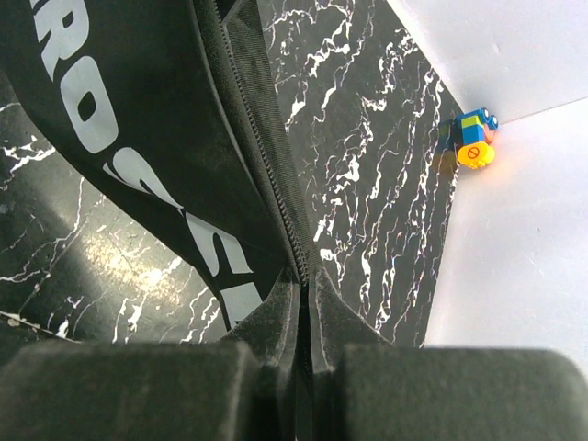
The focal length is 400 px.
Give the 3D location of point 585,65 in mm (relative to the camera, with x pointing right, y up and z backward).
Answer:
(520, 276, -682)

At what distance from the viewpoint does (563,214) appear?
62.4cm

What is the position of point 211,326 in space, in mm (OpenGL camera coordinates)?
(-82, -107, -402)

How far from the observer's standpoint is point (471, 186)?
787 millimetres

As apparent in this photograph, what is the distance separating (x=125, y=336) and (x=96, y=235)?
0.298ft

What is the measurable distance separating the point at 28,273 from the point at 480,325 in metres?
0.60

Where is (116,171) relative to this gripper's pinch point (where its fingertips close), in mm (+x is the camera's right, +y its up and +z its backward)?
(-89, 45, -44)

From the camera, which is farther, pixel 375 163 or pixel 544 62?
pixel 544 62

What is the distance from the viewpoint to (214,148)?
0.435 ft

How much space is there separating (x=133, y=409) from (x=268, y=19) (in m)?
0.56

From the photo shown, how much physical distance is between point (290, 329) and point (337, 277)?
44.6 centimetres

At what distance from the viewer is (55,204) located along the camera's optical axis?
330 millimetres

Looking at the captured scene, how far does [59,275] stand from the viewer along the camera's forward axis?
32.5cm

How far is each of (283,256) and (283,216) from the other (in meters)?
0.01

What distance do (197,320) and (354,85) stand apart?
419mm

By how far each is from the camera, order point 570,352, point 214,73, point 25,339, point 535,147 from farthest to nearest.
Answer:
point 535,147
point 570,352
point 25,339
point 214,73

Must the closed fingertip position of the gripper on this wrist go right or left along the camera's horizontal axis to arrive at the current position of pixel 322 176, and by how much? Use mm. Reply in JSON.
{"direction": "right", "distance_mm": 34}

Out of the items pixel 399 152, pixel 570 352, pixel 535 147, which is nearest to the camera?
pixel 570 352

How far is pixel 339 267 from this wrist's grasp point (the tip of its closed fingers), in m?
0.39

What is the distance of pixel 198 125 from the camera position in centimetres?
13.4

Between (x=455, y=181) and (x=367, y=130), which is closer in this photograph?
(x=367, y=130)

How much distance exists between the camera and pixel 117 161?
187mm

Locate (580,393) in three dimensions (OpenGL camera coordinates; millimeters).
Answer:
(23, -14, -30)

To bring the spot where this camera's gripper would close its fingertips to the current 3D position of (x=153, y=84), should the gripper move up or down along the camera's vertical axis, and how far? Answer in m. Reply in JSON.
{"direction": "up", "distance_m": 0.070}

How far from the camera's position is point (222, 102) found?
123 mm

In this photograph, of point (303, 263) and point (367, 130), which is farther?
point (367, 130)

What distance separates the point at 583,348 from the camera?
0.50 metres
